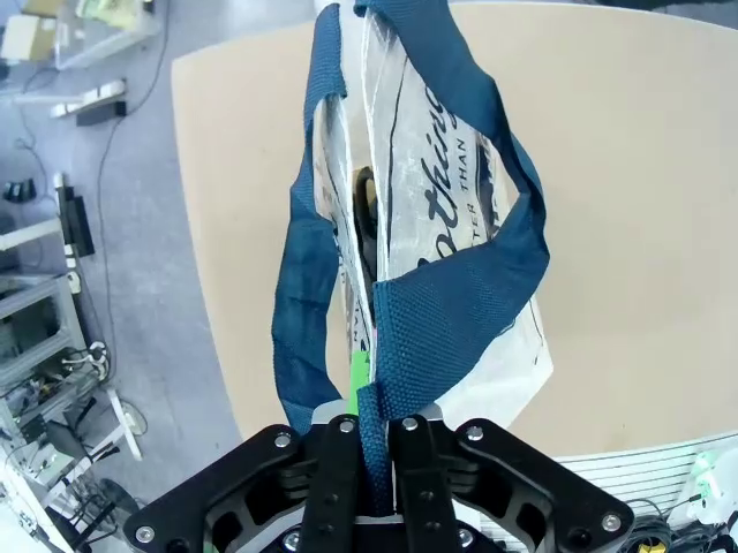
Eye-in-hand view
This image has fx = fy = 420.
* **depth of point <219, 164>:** 0.49 m
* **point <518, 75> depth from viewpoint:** 0.40 m
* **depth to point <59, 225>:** 1.61 m
